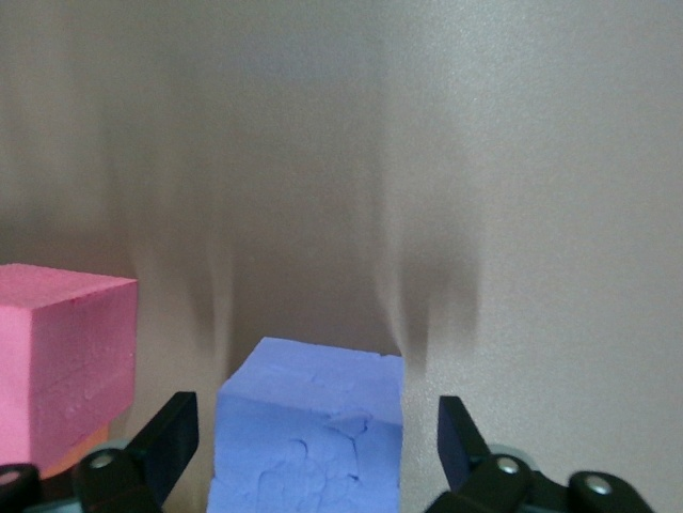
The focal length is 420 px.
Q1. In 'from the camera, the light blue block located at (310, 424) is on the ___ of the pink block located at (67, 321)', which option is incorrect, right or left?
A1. left

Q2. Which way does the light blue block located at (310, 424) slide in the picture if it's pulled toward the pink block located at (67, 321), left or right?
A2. left

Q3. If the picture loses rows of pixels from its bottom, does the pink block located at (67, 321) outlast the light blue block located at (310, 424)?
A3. yes

